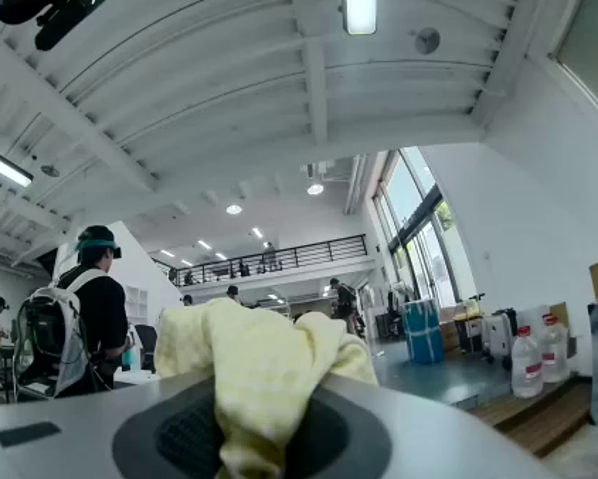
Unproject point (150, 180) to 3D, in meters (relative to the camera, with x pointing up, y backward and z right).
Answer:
(0.706, -2.019, -1.636)

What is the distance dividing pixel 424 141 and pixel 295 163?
1.40 metres

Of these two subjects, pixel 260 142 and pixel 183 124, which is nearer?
pixel 183 124

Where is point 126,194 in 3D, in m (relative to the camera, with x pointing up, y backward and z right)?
(0.614, -2.129, -2.119)

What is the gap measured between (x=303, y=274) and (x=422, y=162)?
453.4cm

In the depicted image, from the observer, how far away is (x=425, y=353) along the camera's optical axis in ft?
8.77

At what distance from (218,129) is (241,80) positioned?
0.53 metres

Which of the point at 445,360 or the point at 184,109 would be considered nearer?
the point at 184,109

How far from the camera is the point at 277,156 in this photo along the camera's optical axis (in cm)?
207.7

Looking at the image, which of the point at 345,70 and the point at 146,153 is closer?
the point at 345,70

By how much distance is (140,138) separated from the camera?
1593 mm

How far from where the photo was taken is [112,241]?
2.844 feet

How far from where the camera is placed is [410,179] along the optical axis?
467.8 centimetres

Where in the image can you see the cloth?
[257,373]

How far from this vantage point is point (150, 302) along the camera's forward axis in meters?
4.06

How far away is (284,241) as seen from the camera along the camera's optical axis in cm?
697.1

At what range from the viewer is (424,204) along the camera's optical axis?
13.743 ft

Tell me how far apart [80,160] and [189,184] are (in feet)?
4.13
